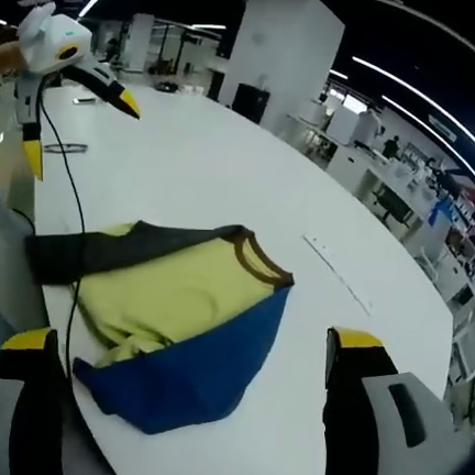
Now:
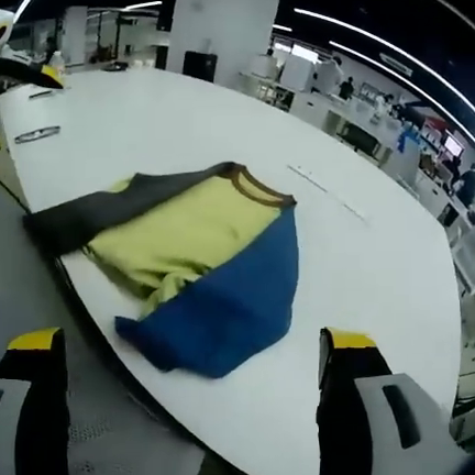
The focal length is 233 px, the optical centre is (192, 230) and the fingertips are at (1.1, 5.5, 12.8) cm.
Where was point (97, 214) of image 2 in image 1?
[89, 256]
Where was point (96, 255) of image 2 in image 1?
[77, 296]
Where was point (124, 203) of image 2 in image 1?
[118, 250]
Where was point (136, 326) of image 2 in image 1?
[91, 371]
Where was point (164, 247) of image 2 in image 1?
[138, 307]
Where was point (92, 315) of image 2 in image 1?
[59, 348]
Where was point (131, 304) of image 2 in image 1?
[95, 349]
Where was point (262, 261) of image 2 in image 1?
[229, 343]
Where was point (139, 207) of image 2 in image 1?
[131, 257]
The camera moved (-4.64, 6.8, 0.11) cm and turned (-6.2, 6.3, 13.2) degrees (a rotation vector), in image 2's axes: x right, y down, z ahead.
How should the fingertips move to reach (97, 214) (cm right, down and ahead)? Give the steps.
Same point in image 1: (89, 256)
Lens distortion: too large to triangulate
Depth by eye ≈ 31.8 cm
Right of the camera ≈ -13.8 cm
Down from the camera ≈ -2.2 cm
Offset = (right, down, depth) − fingertips = (-13.8, -2.2, 31.8) − (1.1, 5.5, 12.8) = (-14.9, -7.7, 19.0) cm
Between the fingers? no
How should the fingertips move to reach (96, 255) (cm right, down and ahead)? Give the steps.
Same point in image 1: (77, 296)
Lens distortion: too large to triangulate
Depth by eye ≈ 28.5 cm
Right of the camera ≈ -12.6 cm
Down from the camera ≈ 3.3 cm
Offset = (right, down, depth) − fingertips = (-12.6, 3.3, 28.5) − (1.1, 5.5, 12.8) = (-13.7, -2.2, 15.7) cm
Between the fingers? no
